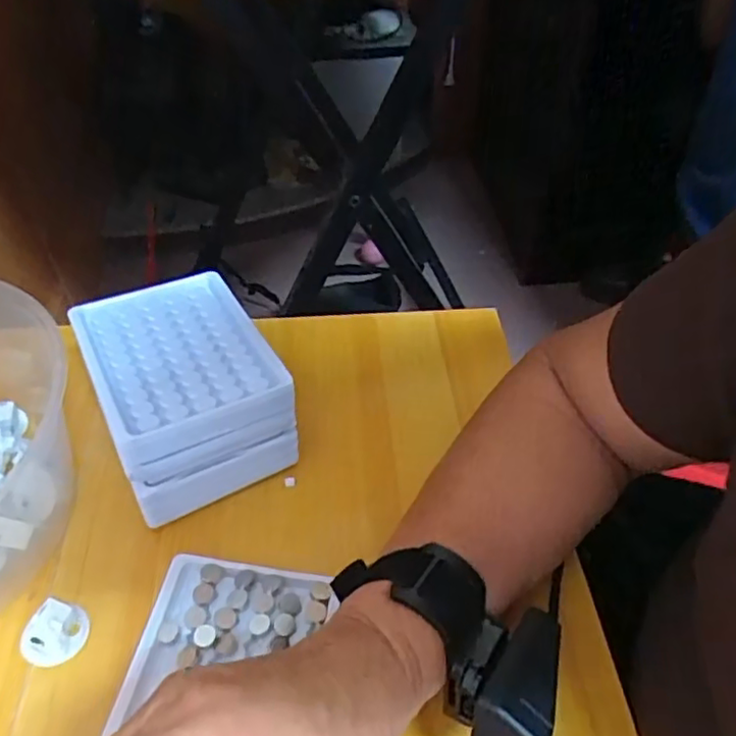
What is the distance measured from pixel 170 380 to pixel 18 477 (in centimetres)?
10.9

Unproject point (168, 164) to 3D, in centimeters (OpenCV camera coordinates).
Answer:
(-39.7, -40.5, 129.4)

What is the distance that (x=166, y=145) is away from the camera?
1241 millimetres

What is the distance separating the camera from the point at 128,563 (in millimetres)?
372

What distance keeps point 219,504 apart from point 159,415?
7.9 centimetres

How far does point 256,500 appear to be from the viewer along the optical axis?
1.315 feet

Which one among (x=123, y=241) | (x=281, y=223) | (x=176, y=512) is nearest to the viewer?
(x=176, y=512)

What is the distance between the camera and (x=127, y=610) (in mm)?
356

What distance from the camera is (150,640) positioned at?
1.103 ft

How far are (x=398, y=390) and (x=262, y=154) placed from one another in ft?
3.022

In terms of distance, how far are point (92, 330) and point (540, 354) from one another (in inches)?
10.55

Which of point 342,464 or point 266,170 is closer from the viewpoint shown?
point 342,464

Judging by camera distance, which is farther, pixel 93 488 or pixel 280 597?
pixel 93 488

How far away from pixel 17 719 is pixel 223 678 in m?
0.169

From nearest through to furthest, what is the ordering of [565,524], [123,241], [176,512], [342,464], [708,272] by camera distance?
[708,272], [565,524], [176,512], [342,464], [123,241]

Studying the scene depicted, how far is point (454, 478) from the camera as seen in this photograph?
1.097ft

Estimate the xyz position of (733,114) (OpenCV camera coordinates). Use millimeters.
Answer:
(415, -288, 739)

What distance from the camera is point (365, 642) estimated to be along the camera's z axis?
0.255m

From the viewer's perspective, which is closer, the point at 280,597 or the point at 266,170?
the point at 280,597

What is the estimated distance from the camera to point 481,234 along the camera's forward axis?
4.300 ft

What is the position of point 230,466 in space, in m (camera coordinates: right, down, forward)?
(-0.080, 0.057, 0.380)

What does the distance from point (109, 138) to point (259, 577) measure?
1.072m

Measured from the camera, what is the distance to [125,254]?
126.7 centimetres
